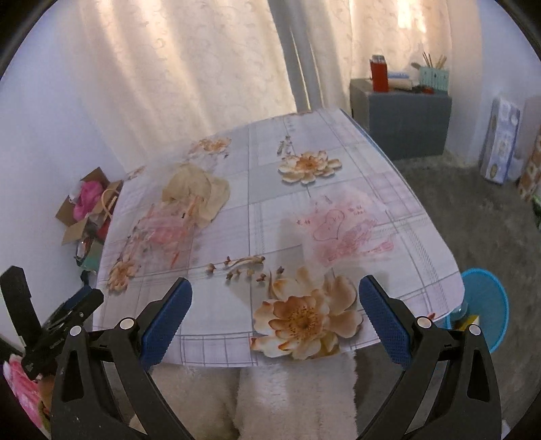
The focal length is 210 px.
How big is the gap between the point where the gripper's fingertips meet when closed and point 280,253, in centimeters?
11.9

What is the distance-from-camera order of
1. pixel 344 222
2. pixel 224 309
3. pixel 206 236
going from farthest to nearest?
pixel 206 236 > pixel 344 222 > pixel 224 309

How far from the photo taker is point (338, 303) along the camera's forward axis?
0.625 ft

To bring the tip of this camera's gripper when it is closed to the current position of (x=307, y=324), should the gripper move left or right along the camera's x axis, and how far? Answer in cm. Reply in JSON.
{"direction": "right", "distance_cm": 3.0}

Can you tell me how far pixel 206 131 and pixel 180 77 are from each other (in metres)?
0.37

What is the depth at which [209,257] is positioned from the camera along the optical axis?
0.885 feet

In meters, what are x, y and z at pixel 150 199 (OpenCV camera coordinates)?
(-0.285, -0.051, 0.413)

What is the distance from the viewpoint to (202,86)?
2.824ft

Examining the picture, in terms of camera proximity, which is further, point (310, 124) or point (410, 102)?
point (410, 102)

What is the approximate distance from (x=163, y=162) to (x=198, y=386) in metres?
0.56

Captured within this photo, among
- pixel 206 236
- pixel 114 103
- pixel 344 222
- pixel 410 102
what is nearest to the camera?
pixel 344 222

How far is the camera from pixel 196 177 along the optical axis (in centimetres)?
34.1

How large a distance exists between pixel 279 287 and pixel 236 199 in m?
0.17

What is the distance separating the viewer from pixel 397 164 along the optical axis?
957 mm

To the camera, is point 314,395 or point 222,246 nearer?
point 314,395

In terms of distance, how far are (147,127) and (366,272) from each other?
1.35 metres

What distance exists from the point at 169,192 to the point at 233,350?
28.4 centimetres

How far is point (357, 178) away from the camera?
0.30m

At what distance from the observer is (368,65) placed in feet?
2.79

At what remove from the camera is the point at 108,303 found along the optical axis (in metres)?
0.25

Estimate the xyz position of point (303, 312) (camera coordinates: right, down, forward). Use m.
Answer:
(0.028, 0.091, 0.193)

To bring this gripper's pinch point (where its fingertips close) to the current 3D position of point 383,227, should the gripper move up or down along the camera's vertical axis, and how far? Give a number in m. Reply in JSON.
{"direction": "up", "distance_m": 0.029}

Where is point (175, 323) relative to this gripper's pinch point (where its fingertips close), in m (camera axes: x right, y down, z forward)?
(-0.049, 0.011, -0.047)

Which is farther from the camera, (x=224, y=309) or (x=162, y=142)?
(x=162, y=142)

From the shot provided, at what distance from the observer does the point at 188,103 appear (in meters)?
0.94

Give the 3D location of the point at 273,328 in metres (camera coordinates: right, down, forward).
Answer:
(-0.003, 0.107, 0.190)

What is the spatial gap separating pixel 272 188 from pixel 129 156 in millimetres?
1270
